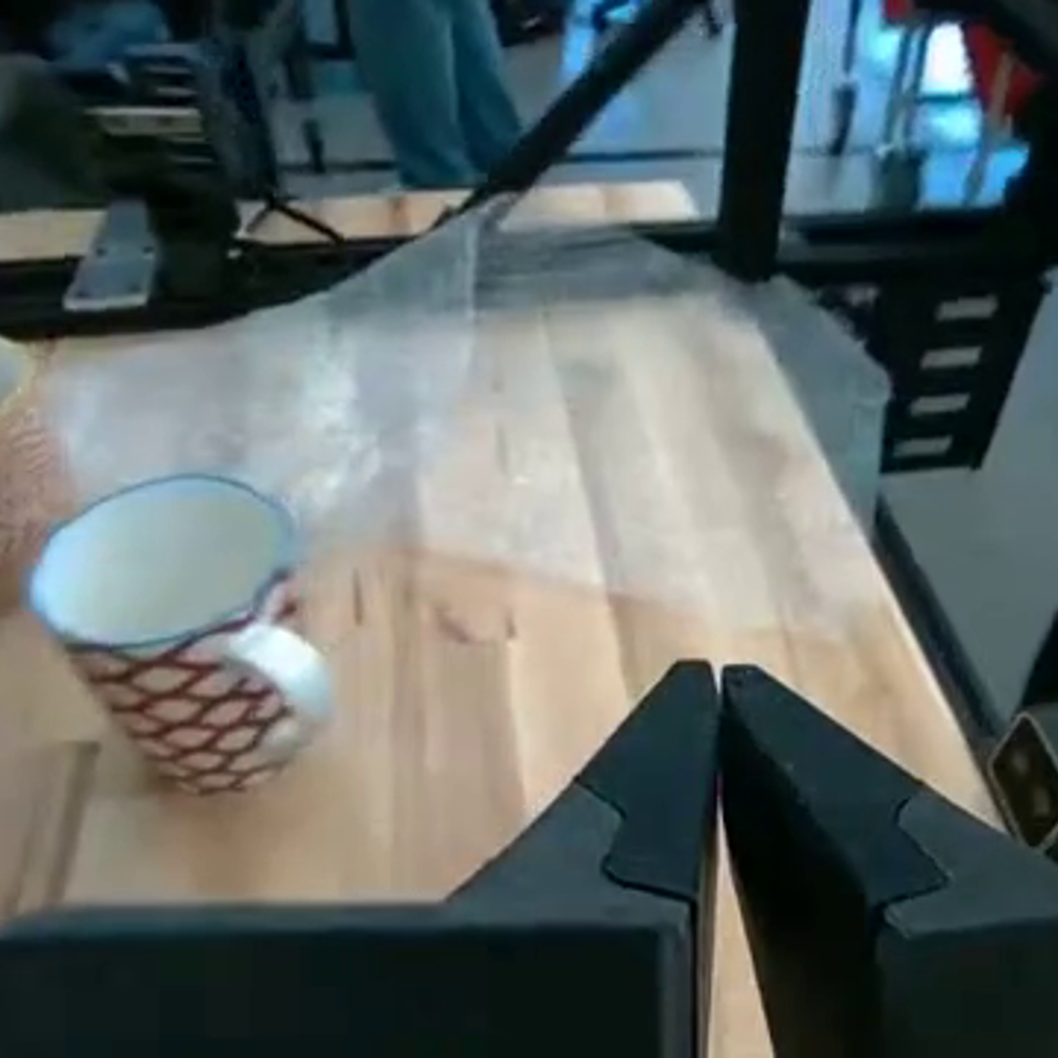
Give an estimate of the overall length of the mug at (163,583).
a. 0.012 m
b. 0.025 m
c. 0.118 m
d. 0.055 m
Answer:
c
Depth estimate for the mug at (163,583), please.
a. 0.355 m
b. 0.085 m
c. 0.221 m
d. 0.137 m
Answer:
a
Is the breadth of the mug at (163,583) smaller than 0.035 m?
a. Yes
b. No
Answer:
b
